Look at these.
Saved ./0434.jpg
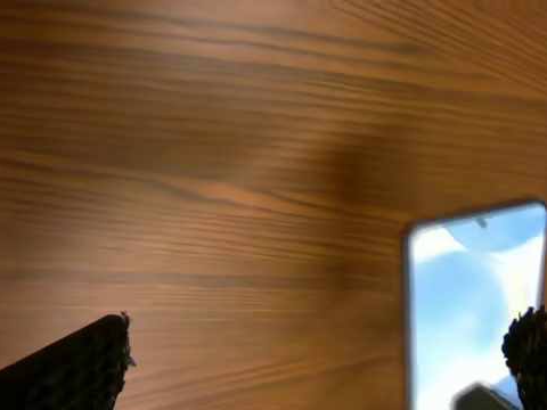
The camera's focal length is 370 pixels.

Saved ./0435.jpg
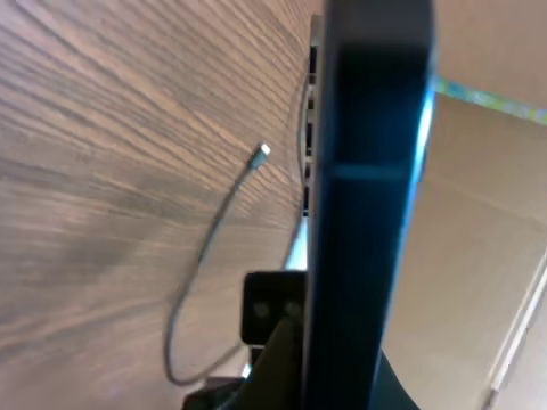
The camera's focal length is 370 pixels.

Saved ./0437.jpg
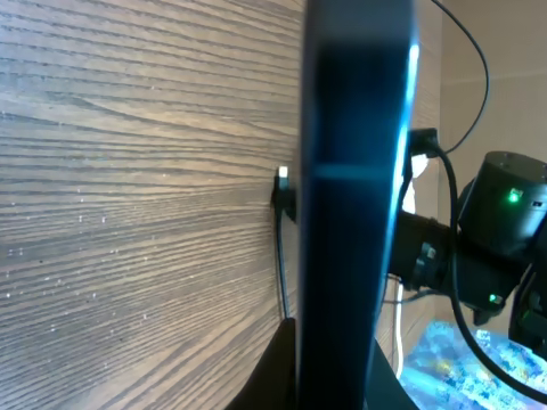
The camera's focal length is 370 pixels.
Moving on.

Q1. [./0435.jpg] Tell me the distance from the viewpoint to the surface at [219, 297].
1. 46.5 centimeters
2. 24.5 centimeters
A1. 1

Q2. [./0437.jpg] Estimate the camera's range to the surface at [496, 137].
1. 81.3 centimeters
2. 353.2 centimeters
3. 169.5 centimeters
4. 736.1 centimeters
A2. 1

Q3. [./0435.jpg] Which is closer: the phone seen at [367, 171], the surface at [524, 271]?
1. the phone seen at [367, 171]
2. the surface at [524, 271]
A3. 1

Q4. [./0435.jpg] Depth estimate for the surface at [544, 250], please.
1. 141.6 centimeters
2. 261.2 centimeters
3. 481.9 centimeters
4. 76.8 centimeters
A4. 4

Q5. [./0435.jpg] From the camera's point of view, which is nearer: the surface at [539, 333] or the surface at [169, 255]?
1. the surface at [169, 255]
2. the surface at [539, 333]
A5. 1

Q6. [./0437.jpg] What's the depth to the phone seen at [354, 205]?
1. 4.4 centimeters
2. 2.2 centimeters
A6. 1

